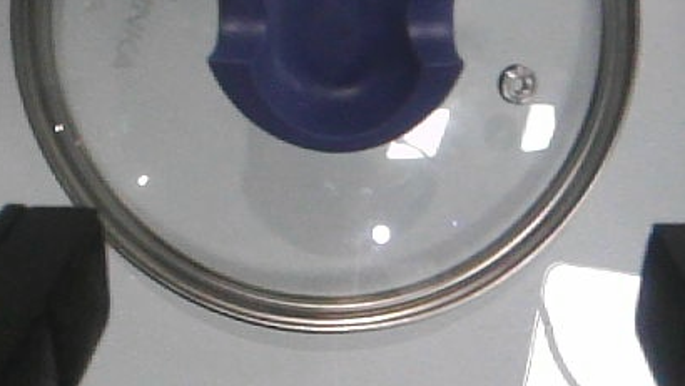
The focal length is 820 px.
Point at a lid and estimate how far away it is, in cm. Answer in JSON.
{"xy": [324, 20], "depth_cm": 18.8}
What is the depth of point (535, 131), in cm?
24.2
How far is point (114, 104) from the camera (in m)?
0.23
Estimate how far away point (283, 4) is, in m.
0.18
